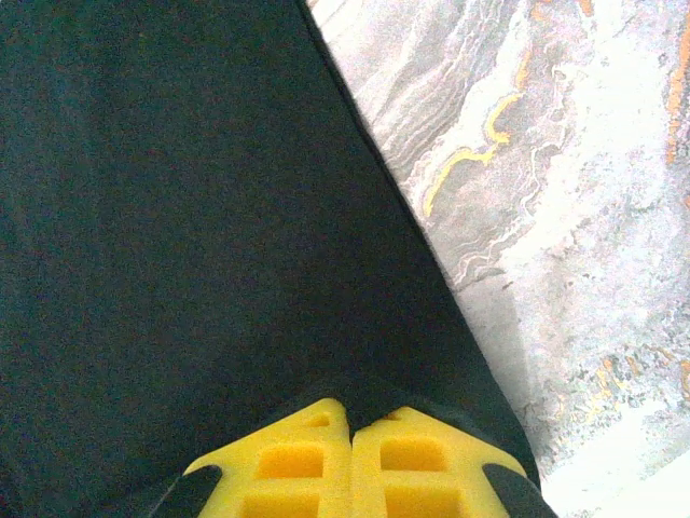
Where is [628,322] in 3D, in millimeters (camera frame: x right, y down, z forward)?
(84, 19, 125)

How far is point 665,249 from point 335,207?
107 mm

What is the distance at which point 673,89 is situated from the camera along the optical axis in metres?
0.11

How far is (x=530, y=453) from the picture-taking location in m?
0.14

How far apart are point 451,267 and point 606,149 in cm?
6.0

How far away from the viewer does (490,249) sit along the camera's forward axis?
143 millimetres

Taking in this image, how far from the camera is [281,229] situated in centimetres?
17.6

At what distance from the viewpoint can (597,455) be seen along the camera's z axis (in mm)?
134

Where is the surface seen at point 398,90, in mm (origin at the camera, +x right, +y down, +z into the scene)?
(19, -61, 152)

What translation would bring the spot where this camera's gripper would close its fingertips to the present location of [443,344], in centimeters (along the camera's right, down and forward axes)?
(3.4, -0.4, 5.9)

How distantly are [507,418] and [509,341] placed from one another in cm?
2.8

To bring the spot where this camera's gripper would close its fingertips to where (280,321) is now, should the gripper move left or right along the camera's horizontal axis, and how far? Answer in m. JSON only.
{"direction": "left", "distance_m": 0.029}

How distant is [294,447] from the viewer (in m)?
0.07

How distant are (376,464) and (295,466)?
16 mm

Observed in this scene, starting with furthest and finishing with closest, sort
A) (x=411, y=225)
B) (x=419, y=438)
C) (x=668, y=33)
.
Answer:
(x=411, y=225)
(x=668, y=33)
(x=419, y=438)

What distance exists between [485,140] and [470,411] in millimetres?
94

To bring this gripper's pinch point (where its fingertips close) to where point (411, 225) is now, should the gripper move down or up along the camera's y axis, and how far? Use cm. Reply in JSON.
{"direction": "up", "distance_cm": 4.8}

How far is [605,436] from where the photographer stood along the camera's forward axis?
0.435 ft

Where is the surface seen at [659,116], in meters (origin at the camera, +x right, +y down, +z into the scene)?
(0.085, -0.039, 0.114)

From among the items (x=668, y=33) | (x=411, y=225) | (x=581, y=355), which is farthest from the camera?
(x=411, y=225)

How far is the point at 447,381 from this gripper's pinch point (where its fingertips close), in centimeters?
6.9

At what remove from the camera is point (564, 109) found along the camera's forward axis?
0.411ft

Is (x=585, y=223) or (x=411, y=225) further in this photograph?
(x=411, y=225)

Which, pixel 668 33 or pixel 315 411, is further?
pixel 668 33

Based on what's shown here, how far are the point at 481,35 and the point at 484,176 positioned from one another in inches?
1.77

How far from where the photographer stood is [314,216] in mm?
170

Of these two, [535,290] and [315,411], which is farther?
[535,290]
